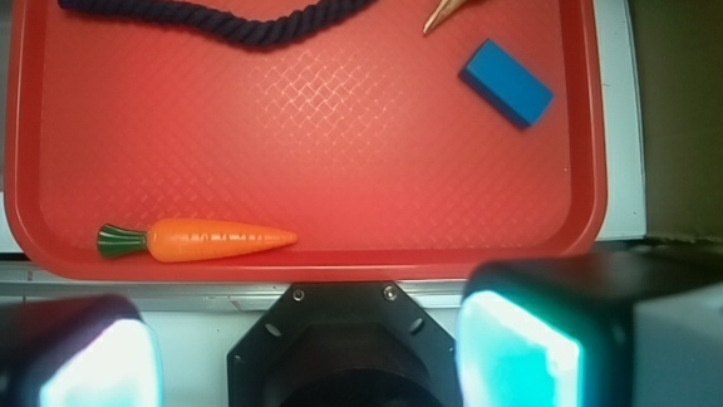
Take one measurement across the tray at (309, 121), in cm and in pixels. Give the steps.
Real size ≈ 41.1 cm
Edge pixels: (10, 75), (598, 75)
Size in pixels = 598 - 10 = 588 px
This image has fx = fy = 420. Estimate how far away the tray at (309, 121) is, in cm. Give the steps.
Distance = focal length * real size / size in pixels = 420 * 41.1 / 588 = 29.4 cm
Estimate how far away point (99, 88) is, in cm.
28.8
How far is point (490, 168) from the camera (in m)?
0.291
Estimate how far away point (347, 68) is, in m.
0.292
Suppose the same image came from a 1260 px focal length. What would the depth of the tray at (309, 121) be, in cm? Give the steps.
Distance = focal length * real size / size in pixels = 1260 * 41.1 / 588 = 88.1 cm
